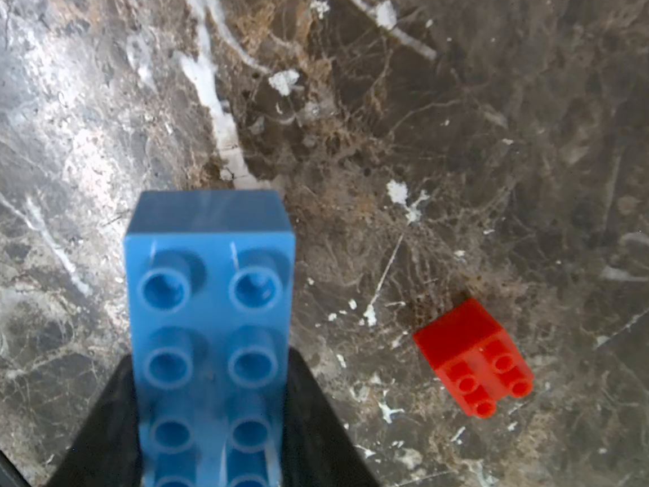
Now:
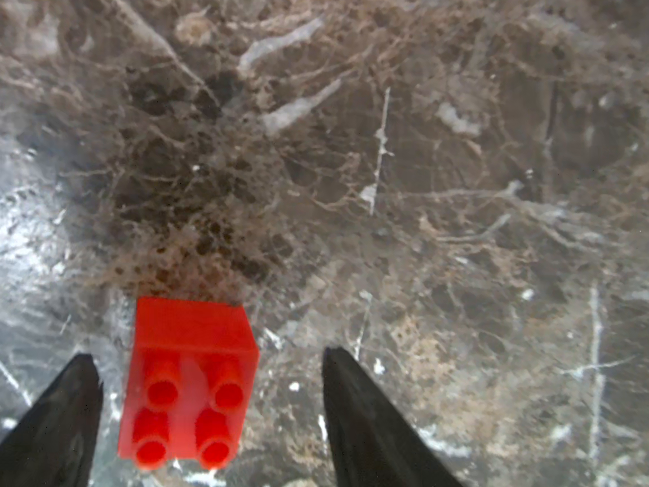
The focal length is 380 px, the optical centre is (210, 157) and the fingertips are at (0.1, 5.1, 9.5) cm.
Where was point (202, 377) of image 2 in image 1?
[481, 357]
